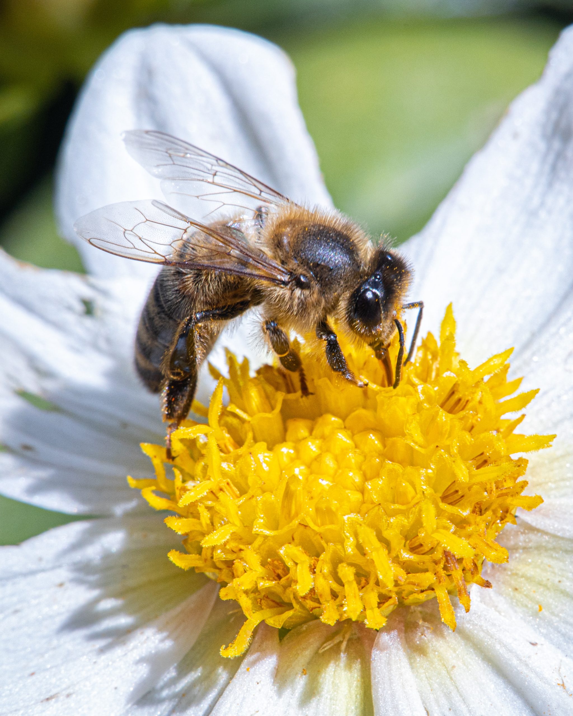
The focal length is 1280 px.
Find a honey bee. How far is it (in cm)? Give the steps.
Position in the image: (246, 270)
Edges: (80, 219), (418, 328)
Apparent span = sqrt((418 - 80)^2 + (328 - 219)^2) = 355 px
Physical span ≈ 1.4 cm
Distance from the camera = focal length * physical span / apparent span = 1280 * 1.4 / 355 = 5.0 cm
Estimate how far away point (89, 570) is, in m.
0.06
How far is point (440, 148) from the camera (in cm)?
7.5
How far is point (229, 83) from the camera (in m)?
0.07
